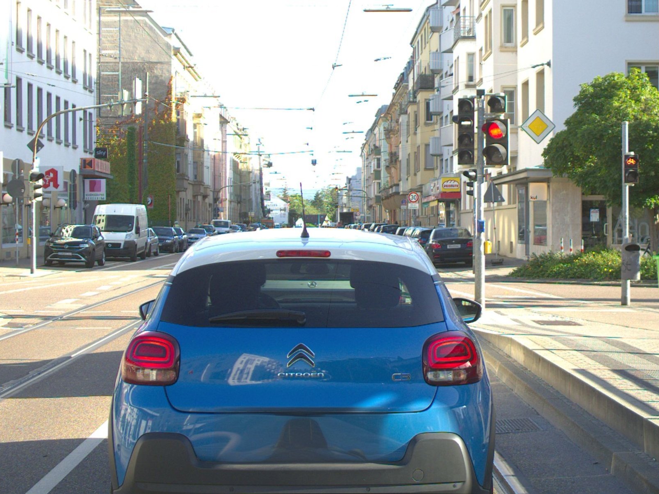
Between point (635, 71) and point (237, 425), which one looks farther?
point (635, 71)

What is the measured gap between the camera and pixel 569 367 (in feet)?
38.8

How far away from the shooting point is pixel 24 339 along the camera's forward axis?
1877cm

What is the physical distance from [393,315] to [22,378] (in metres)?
8.85

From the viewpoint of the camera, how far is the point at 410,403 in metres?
5.86

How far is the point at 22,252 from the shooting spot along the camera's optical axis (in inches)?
2168

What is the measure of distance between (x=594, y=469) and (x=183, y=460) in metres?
3.74

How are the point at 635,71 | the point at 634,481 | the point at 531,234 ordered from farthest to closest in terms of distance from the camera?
the point at 531,234 → the point at 635,71 → the point at 634,481

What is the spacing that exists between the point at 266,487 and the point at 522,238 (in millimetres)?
53934

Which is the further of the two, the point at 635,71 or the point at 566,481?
the point at 635,71

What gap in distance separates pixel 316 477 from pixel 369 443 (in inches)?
10.1

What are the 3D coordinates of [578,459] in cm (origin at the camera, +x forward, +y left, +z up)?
(906, -160, -136)

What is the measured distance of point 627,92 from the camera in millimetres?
40293

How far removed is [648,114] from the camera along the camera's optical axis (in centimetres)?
3781

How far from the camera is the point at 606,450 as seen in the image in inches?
350

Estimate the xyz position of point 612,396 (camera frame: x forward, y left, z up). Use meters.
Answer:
(9.83, -1.97, -1.04)

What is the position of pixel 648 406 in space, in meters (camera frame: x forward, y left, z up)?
(9.31, -2.11, -1.05)

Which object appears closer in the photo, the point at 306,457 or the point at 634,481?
the point at 306,457

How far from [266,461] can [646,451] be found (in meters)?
3.58

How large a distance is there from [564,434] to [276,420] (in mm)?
4884

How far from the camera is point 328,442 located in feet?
19.2

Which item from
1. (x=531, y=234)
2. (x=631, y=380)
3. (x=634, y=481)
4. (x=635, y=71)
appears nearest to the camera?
(x=634, y=481)

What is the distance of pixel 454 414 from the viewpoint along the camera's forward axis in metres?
5.84
